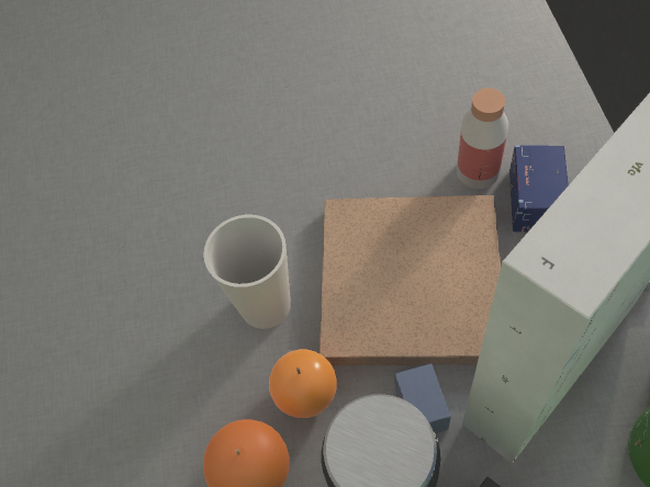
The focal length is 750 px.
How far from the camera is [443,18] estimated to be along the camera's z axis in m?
0.90

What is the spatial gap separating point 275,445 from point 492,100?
1.199ft

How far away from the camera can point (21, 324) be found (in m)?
0.75

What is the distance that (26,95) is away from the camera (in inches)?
35.50

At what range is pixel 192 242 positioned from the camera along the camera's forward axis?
0.78 meters

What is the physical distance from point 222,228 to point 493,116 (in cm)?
26.9

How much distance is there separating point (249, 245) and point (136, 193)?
0.20 metres

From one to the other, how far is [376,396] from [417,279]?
20.3cm

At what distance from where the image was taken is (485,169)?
2.458ft

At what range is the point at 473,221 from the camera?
0.73m

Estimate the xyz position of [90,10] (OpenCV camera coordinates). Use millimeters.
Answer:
(-302, -301, 966)

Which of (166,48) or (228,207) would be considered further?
(166,48)

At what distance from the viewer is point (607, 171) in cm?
41.8

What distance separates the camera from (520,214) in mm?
721

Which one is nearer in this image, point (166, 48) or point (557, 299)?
point (557, 299)

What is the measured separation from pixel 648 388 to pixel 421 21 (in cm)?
49.6

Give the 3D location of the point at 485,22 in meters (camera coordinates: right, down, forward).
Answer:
(0.192, -0.264, 0.894)

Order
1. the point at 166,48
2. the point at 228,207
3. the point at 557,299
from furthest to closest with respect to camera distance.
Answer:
the point at 166,48, the point at 228,207, the point at 557,299

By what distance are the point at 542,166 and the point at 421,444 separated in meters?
0.34

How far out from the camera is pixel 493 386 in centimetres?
53.8

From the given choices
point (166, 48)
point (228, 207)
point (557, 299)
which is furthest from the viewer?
point (166, 48)

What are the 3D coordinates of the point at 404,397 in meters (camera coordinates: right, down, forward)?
(0.068, 0.131, 0.635)
